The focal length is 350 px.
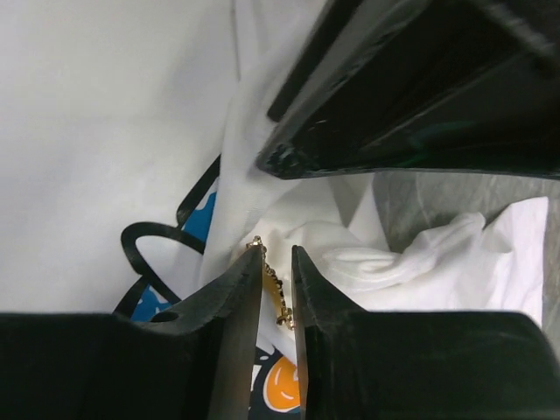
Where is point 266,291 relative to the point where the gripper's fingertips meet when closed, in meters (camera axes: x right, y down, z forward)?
(-0.004, 0.020, 0.010)

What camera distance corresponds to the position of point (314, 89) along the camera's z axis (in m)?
0.086

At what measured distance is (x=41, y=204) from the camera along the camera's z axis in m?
0.133

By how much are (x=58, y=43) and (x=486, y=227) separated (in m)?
0.298

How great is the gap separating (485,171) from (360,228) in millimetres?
109

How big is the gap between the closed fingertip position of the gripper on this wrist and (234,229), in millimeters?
22

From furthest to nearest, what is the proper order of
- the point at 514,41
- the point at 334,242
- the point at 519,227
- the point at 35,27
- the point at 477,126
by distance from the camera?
the point at 519,227 → the point at 334,242 → the point at 35,27 → the point at 477,126 → the point at 514,41

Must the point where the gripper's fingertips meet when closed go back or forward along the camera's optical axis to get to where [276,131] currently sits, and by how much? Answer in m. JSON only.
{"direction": "back", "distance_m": 0.045}

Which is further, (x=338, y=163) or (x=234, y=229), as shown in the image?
(x=234, y=229)

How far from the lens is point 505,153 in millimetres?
92

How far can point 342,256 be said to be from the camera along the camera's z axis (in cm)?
16.3

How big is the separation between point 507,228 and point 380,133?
0.236 m

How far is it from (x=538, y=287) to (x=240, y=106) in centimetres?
33.1

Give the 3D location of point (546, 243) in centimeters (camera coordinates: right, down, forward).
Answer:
(25.2, 3.4, 33.0)

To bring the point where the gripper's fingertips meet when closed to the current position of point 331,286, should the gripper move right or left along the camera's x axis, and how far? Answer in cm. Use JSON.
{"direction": "right", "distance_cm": 1.7}

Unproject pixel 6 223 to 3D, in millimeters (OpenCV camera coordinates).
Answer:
(-106, 6, 128)

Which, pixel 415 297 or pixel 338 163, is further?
pixel 415 297

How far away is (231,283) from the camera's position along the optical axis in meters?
0.097

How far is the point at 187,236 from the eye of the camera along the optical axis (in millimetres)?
162

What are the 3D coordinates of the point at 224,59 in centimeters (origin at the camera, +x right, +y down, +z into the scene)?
(-3.0, -7.0, 16.2)

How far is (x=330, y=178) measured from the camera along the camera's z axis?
193 mm

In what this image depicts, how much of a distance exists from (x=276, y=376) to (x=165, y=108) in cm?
15.3

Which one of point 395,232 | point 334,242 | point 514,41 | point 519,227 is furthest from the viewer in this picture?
point 519,227

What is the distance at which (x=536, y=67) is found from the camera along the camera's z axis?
74 millimetres

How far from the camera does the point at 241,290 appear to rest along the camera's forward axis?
9.2cm

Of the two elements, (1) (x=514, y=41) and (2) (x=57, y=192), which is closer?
(1) (x=514, y=41)

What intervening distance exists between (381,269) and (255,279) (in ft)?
0.248
